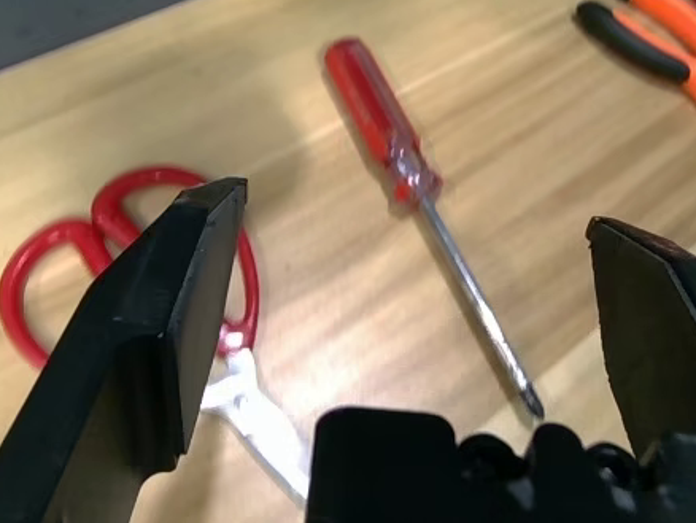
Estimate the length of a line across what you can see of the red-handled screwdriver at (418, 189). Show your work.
Actual span ≈ 18.3 cm
Opposite edges: (335, 42), (544, 411)
Span in the image = sqrt((544 - 335)^2 + (411 - 42)^2) = 424 px
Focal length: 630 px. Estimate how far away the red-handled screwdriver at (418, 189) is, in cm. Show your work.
Depth = focal length * actual span / span in the image = 630 * 18.3 / 424 = 27.2 cm
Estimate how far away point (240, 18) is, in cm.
31.1
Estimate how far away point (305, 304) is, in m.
0.243
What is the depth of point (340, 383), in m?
0.228
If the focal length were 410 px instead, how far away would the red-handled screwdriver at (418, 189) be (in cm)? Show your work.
Depth = focal length * actual span / span in the image = 410 * 18.3 / 424 = 17.7 cm
